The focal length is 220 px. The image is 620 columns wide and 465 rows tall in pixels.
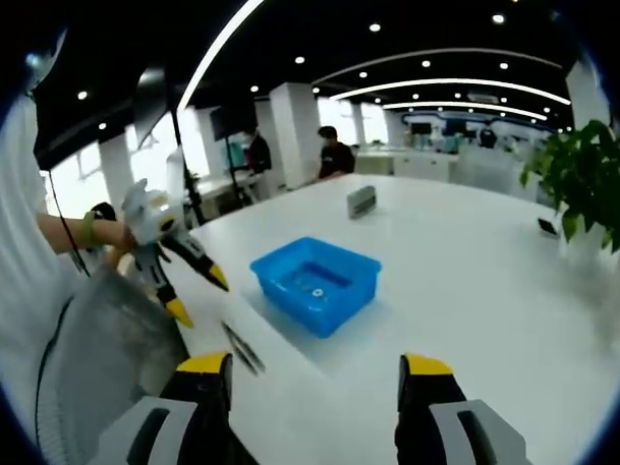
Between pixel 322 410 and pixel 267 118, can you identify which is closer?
pixel 322 410

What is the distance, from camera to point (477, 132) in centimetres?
339.1

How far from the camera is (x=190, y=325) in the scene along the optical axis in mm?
246

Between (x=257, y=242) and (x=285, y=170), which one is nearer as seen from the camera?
(x=257, y=242)

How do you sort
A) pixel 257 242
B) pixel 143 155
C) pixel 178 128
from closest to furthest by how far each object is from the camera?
pixel 257 242 → pixel 178 128 → pixel 143 155

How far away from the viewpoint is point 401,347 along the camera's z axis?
20.6 centimetres

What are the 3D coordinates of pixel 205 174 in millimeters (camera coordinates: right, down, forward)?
(-2101, -1202, 3890)

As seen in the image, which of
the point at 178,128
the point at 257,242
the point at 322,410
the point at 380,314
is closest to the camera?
the point at 322,410

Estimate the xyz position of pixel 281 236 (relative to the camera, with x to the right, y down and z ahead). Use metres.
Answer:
(-0.074, 0.010, 0.559)

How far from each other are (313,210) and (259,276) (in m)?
0.448

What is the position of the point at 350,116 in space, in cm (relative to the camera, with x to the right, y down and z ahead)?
(112.5, -331.2, 542.8)

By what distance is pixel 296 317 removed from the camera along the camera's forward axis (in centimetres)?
27.2

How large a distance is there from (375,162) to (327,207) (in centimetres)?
280.6

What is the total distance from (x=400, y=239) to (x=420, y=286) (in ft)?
0.542

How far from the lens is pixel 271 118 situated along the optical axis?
14.441ft

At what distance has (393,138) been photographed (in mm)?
6041

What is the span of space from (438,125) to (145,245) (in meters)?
5.812

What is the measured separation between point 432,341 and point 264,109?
203.34 inches

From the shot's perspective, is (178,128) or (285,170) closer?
(178,128)

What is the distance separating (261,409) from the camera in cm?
15.8

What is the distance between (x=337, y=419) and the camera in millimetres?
141

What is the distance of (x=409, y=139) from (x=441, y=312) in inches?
211.85

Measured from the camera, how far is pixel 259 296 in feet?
1.111
